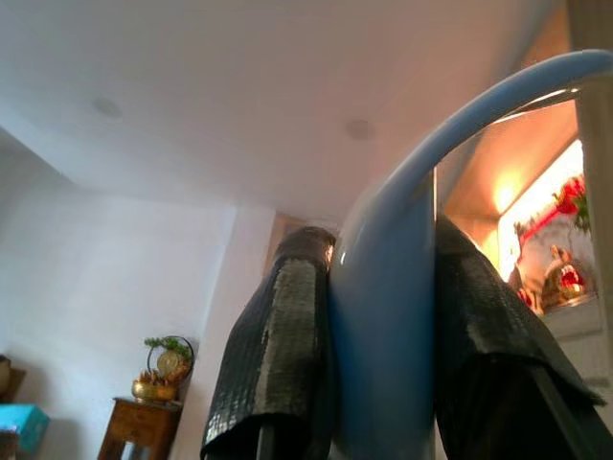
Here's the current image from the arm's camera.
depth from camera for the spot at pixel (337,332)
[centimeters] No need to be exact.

7cm.

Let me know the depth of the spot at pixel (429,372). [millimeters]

66mm.

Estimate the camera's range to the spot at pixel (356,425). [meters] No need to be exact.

0.07m.

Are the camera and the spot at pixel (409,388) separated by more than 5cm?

Yes.

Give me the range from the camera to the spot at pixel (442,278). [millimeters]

65mm.

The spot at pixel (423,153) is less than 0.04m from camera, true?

No.

